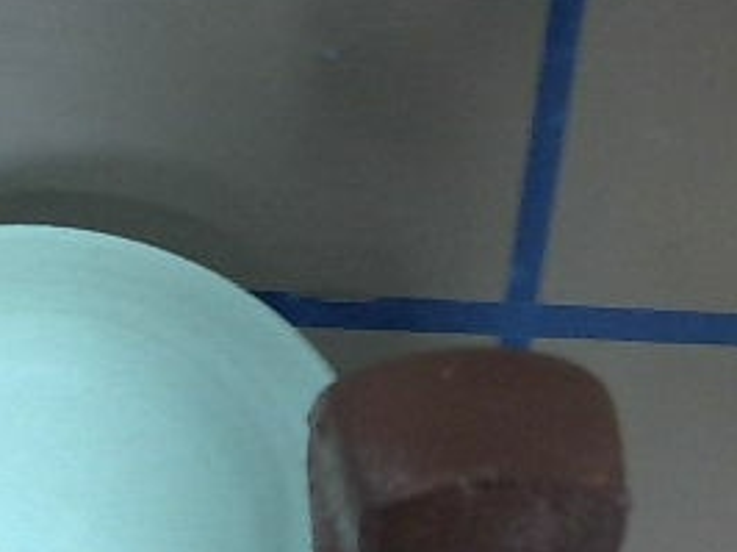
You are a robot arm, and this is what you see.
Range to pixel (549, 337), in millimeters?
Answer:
365 millimeters
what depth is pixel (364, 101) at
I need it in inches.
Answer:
13.3 inches
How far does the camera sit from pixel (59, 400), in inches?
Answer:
13.6 inches
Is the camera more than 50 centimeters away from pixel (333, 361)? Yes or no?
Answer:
no
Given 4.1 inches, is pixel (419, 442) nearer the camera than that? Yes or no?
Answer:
no
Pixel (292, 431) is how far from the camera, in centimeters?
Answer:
35.1 centimeters
